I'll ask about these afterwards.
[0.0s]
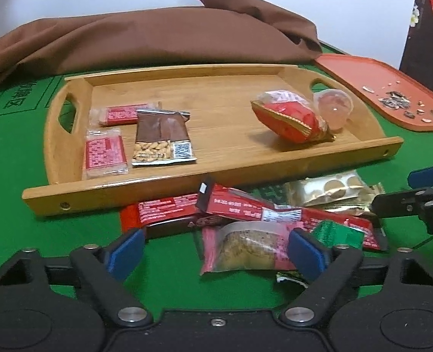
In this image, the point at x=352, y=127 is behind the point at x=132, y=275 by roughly 14.7 centimetres.
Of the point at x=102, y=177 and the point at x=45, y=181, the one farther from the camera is the point at x=45, y=181.
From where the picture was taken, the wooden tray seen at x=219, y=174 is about 21.2 centimetres away.
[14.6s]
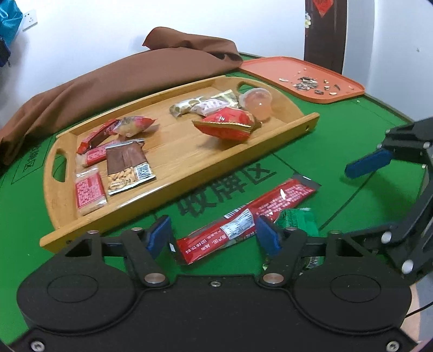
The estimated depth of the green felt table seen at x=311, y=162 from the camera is 22.5 centimetres.
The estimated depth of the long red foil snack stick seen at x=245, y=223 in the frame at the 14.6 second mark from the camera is 15.6 centimetres.
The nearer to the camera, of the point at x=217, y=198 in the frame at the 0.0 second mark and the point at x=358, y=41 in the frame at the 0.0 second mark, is the point at x=217, y=198 in the frame at the 0.0 second mark.
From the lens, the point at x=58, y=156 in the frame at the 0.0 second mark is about 20.4 centimetres away.
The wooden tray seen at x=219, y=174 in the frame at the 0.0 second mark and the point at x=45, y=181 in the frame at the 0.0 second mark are 15.6 centimetres apart.
